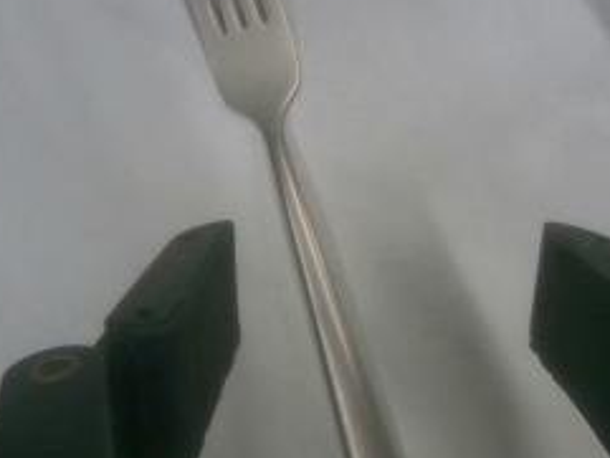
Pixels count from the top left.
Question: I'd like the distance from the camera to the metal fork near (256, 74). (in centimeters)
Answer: The depth is 15.0 cm.

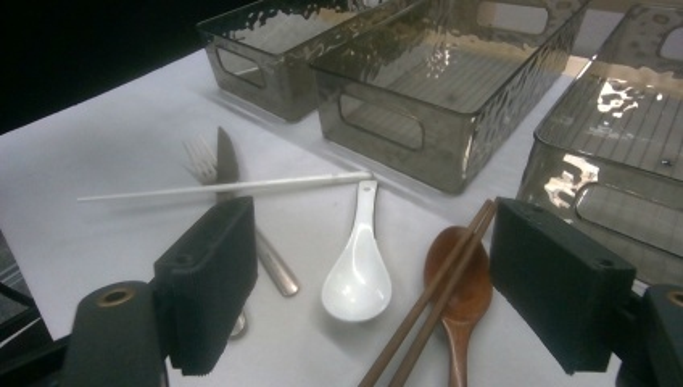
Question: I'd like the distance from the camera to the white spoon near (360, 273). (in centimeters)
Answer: The depth is 22.5 cm.

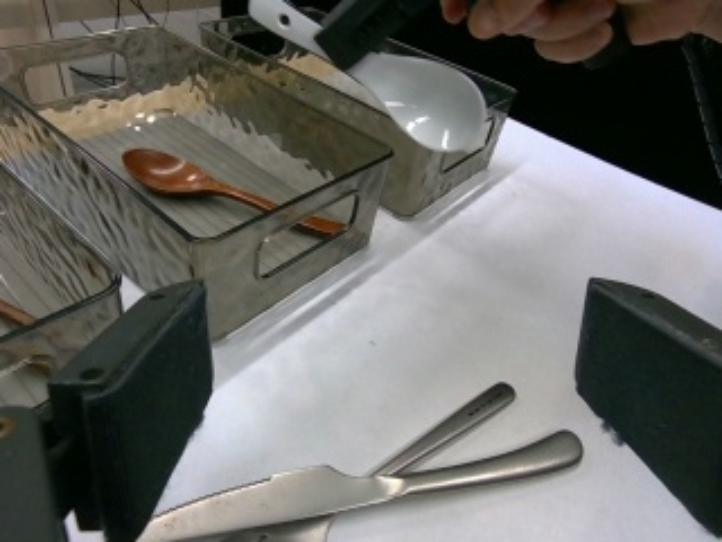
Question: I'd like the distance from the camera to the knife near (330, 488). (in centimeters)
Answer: The depth is 21.7 cm.

